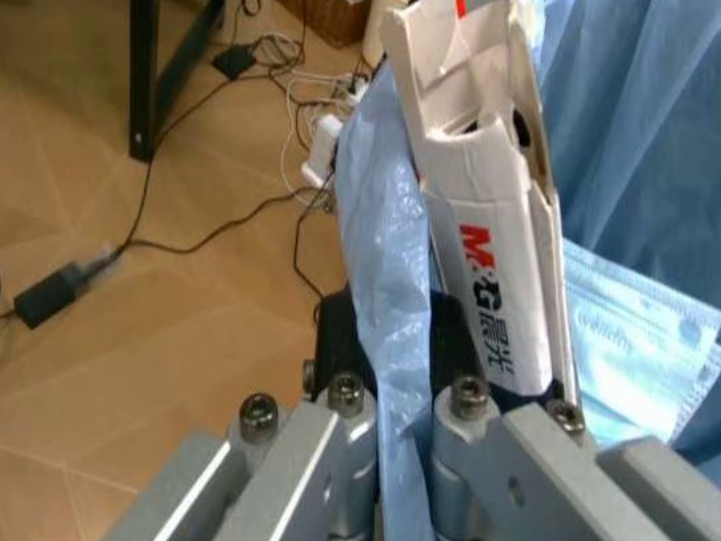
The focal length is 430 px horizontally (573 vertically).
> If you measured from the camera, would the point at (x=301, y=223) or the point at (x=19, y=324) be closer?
The point at (x=19, y=324)
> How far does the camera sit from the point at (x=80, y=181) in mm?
About 1039 mm
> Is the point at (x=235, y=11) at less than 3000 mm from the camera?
Yes
